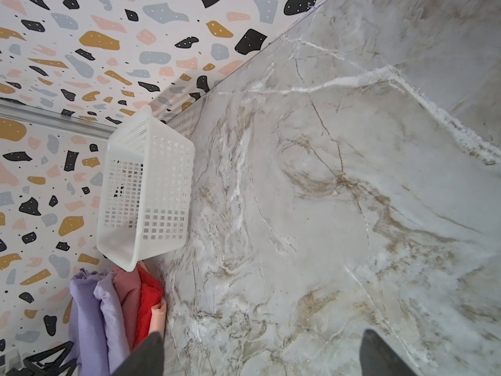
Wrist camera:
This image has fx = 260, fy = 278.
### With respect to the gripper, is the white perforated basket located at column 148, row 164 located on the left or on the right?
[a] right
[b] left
b

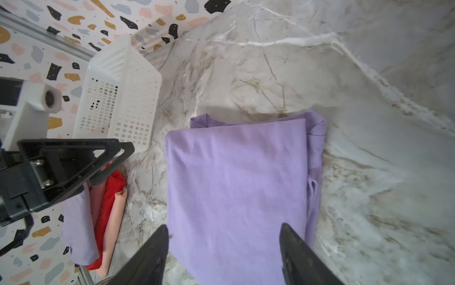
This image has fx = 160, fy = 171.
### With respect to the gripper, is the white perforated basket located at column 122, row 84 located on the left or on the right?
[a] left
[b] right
a

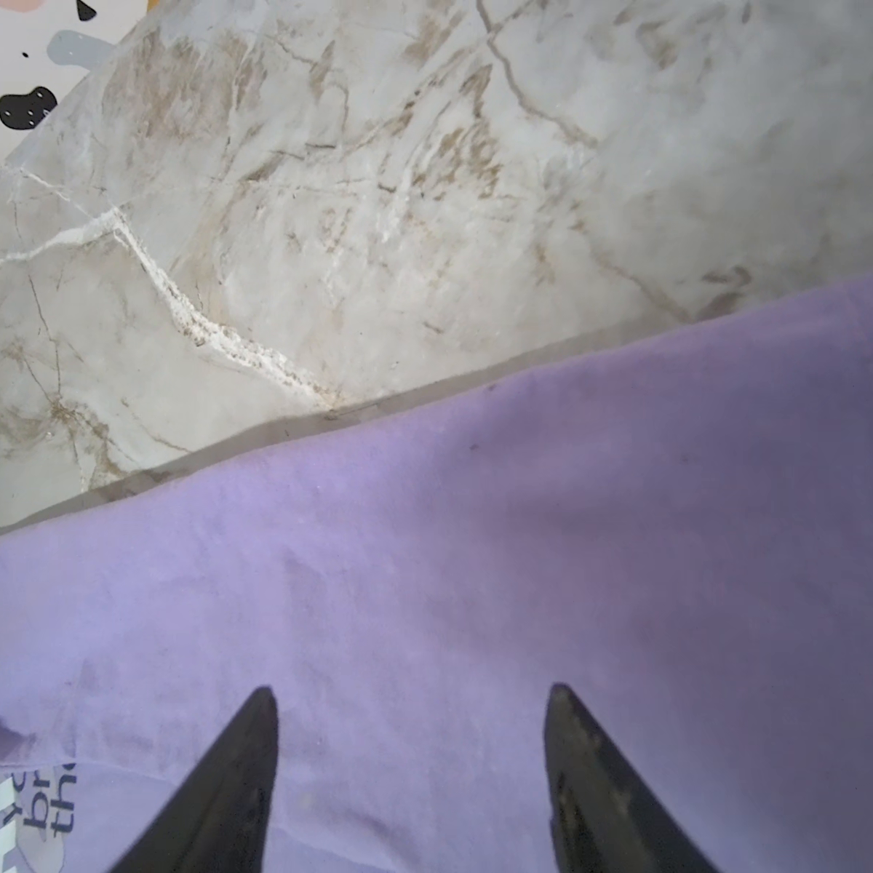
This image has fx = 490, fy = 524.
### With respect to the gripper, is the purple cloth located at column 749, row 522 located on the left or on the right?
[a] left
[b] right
b

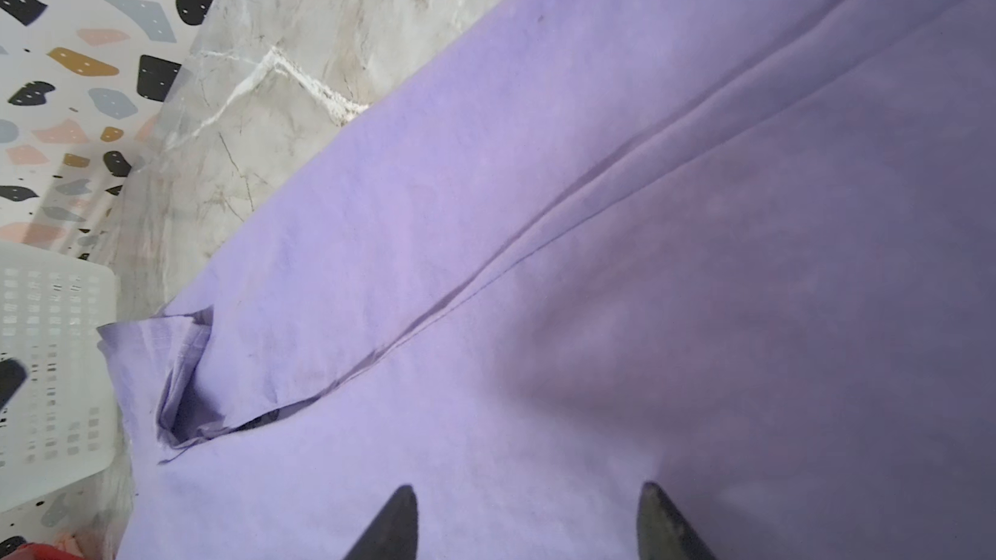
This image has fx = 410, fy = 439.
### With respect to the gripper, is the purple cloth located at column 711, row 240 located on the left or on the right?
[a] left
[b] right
b

